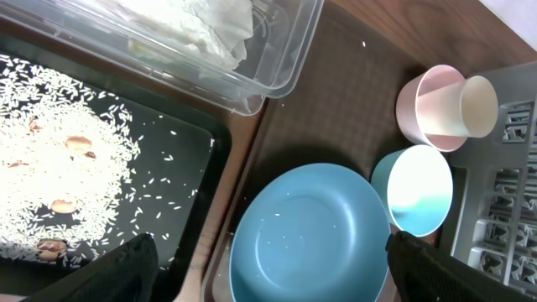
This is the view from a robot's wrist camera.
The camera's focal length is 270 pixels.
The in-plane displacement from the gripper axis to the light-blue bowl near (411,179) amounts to 0.205 m right and 0.137 m down.
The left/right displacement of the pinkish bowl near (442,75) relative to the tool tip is 0.245 m right.
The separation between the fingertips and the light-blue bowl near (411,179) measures 0.362 m.
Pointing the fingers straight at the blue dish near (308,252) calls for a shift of 0.047 m right and 0.188 m down.
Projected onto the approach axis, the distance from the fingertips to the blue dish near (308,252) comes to 0.176 m.
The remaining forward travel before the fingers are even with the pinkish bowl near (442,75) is 0.324 m.
